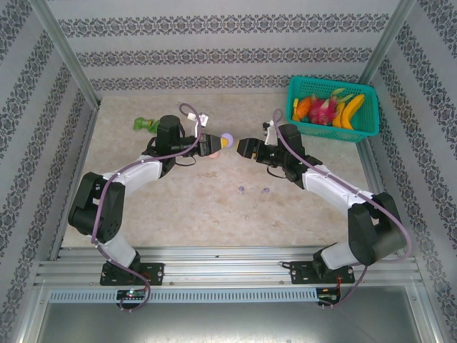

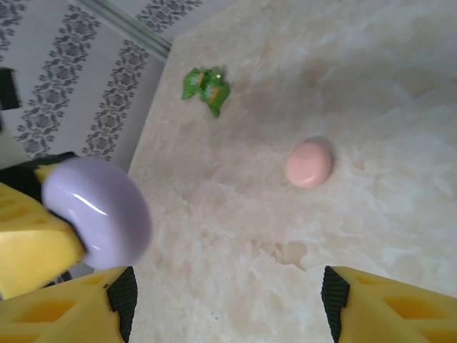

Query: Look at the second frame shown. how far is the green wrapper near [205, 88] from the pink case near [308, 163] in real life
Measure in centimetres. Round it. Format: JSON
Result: {"answer_cm": 28}
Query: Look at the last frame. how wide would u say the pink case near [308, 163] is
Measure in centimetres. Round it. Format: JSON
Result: {"answer_cm": 5}
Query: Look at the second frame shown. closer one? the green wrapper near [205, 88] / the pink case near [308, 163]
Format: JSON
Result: {"answer": "pink case"}
